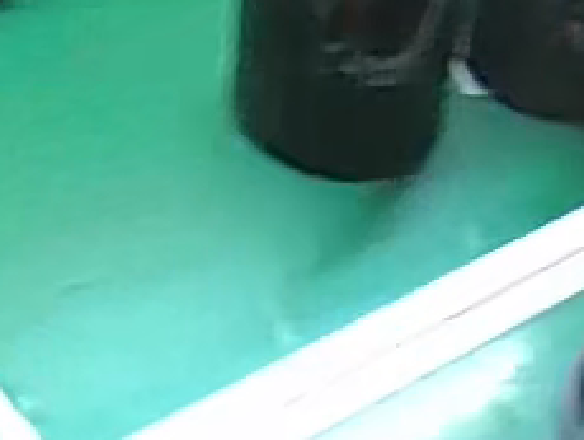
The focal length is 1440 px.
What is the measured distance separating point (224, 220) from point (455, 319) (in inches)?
6.61

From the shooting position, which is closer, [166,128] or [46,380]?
[46,380]

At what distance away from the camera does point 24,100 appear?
929mm

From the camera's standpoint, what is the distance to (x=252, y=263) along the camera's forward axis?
2.835 feet

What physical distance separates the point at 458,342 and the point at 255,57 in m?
0.20

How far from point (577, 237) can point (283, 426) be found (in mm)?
203

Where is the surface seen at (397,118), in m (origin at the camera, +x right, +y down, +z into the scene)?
(0.060, -0.058, 0.829)

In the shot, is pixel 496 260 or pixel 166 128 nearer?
pixel 496 260

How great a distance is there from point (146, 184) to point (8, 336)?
0.477 feet

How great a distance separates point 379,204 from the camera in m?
0.87

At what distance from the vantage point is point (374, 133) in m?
0.84

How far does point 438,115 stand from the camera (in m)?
0.86

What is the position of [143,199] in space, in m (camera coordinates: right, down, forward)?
(-0.088, -0.012, 0.857)

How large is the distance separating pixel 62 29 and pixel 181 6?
8.3 centimetres

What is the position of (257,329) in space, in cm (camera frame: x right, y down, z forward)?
(-2.0, 6.3, 84.9)

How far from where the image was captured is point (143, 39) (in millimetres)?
966

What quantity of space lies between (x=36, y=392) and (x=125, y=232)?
5.46 inches

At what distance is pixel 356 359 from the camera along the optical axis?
0.75 m

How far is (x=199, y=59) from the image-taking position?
0.95m

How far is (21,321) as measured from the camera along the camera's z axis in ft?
2.54
